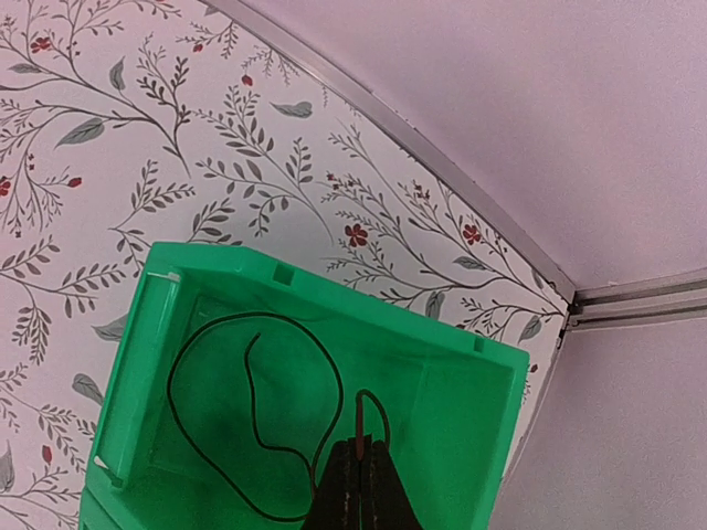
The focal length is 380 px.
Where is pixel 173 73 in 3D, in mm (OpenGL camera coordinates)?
(-115, 120, -199)

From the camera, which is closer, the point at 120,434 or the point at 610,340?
the point at 120,434

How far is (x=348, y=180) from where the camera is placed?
23.4 centimetres

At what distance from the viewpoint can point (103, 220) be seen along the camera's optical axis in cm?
17.1

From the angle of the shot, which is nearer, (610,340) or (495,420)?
(495,420)

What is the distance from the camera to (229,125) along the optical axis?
20.9 centimetres

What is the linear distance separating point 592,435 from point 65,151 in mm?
437

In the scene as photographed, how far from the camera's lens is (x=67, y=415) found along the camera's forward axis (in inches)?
5.72

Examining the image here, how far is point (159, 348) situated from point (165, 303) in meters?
0.02

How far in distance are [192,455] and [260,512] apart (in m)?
0.05

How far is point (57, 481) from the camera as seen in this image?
134 millimetres

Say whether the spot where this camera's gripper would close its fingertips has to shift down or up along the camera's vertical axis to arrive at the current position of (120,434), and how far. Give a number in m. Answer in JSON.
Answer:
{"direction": "down", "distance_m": 0.019}

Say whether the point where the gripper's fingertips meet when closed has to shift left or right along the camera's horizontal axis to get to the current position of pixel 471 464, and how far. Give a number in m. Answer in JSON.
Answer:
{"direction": "right", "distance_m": 0.054}

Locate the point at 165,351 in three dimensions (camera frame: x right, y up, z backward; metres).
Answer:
(-0.079, -0.037, -0.141)

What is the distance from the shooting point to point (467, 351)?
15.2 centimetres

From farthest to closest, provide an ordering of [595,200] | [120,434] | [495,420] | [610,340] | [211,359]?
[610,340] → [595,200] → [211,359] → [495,420] → [120,434]

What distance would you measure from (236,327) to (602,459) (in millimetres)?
297

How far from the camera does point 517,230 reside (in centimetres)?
29.8

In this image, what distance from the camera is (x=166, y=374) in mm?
151

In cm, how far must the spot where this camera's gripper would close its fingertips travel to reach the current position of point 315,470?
12.1

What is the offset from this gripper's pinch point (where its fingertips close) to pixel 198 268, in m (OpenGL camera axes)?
(-0.060, 0.050, -0.040)

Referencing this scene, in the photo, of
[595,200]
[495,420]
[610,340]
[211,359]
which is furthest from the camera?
[610,340]

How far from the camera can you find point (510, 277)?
277 millimetres

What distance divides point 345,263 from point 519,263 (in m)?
0.15

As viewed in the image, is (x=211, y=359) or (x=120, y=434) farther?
(x=211, y=359)

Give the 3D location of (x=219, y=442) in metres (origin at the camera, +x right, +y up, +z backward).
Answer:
(-0.072, -0.095, -0.175)

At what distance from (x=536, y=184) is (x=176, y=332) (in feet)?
0.87
